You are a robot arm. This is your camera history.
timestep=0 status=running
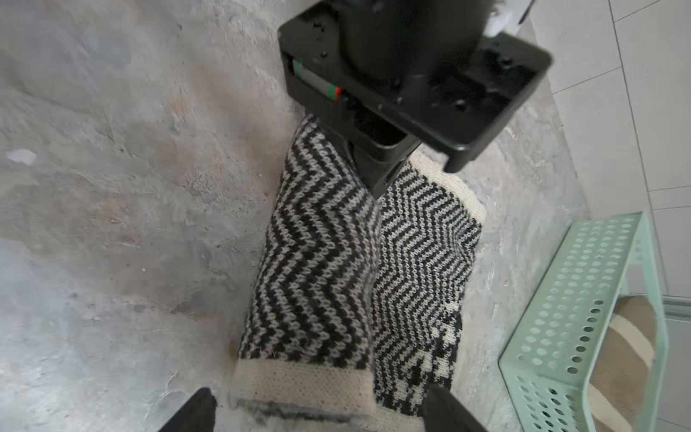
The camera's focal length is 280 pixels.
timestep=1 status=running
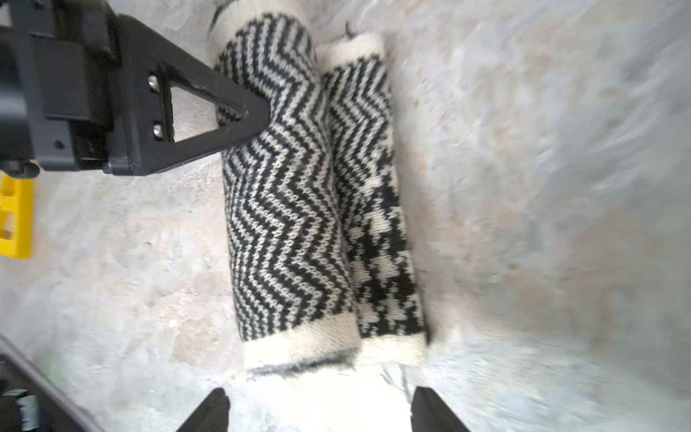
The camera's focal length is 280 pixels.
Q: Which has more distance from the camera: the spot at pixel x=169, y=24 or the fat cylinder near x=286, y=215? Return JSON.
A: {"result": "spot at pixel x=169, y=24"}
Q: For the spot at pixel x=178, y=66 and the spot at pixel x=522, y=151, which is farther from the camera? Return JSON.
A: {"result": "spot at pixel x=522, y=151"}
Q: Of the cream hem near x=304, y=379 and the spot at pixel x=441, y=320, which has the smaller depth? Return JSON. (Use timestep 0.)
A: {"result": "cream hem near x=304, y=379"}
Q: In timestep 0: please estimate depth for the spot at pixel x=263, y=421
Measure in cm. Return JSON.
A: {"result_cm": 17.2}
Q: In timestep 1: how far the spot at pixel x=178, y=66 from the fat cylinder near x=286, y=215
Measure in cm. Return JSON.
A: {"result_cm": 9.4}
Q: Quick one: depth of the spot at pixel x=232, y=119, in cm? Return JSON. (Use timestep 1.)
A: {"result_cm": 18.5}
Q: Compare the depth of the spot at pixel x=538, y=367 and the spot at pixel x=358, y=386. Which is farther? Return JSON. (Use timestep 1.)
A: {"result": "spot at pixel x=358, y=386"}
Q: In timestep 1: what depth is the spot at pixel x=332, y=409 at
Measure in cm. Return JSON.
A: {"result_cm": 20.4}
